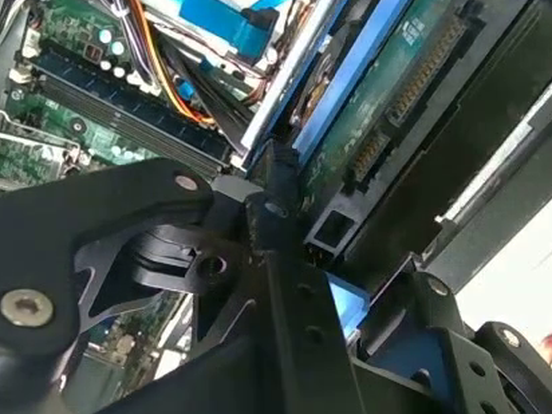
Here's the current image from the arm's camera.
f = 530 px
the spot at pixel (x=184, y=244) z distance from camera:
10.7 cm.
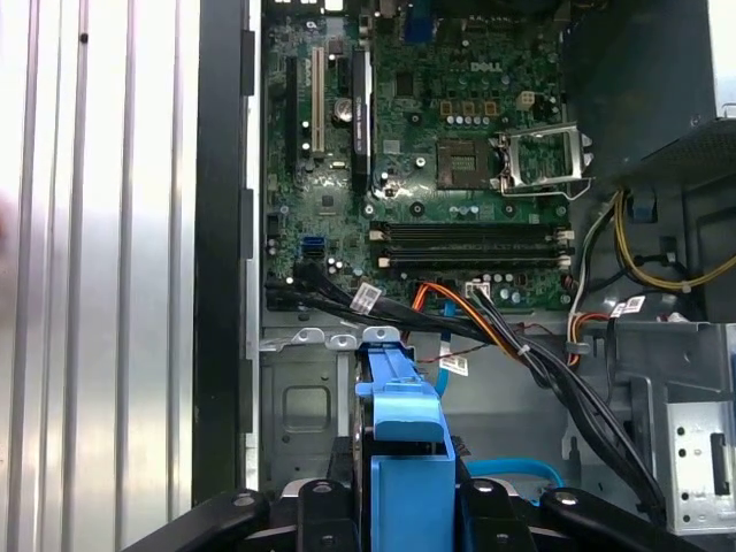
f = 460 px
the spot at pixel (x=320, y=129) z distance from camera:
35.2 cm.
